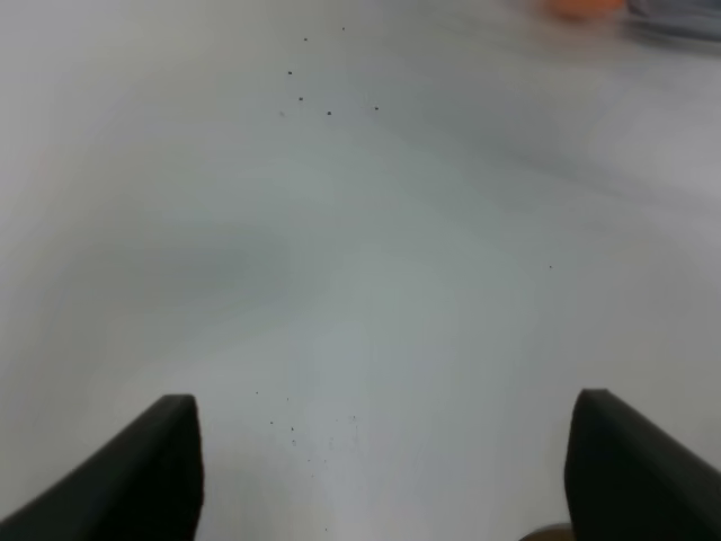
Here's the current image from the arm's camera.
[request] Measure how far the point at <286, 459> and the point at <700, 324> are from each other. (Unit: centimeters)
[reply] 24.8 centimeters
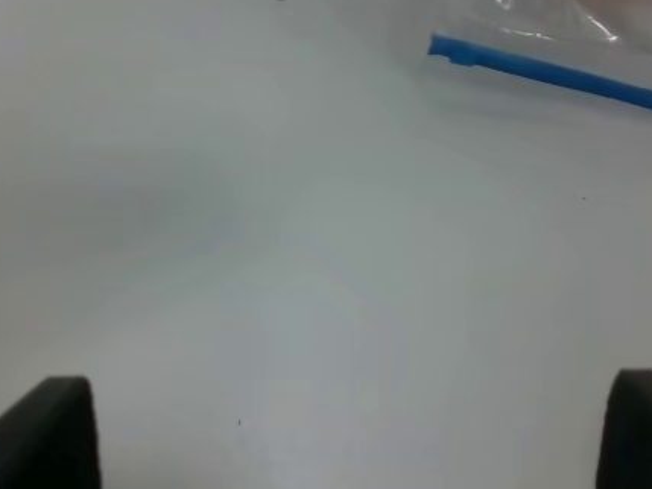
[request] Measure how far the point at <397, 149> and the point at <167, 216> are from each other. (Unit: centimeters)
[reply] 11.1 centimeters
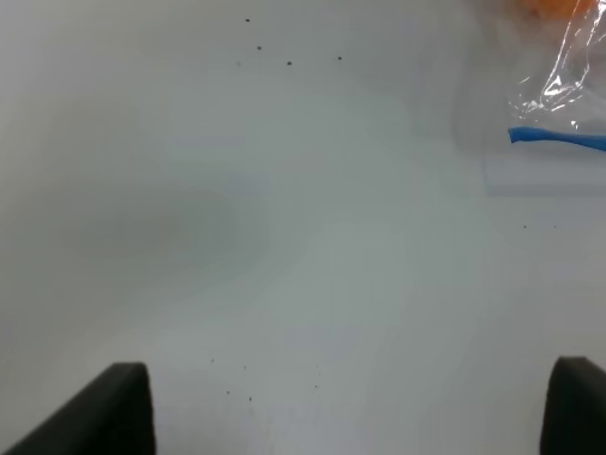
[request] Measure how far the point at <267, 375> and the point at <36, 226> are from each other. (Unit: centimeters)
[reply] 15.7 centimeters
